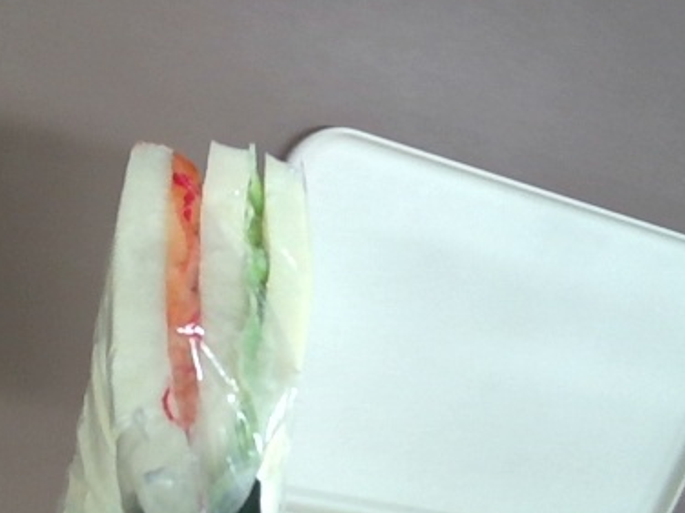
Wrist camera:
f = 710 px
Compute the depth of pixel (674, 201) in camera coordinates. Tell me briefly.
505 millimeters, roughly.
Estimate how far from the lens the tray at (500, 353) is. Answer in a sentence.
The camera is 500 millimeters from the tray at (500, 353).
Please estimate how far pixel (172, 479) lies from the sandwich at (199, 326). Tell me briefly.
Straight line: 30 millimeters.
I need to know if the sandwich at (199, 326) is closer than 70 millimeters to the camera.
No
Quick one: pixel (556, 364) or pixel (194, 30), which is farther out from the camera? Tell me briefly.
Looks like pixel (556, 364).
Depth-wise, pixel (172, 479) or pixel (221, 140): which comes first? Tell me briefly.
Pixel (172, 479), it seems.
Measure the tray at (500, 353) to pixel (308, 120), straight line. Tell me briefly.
Around 210 millimeters, point to point.
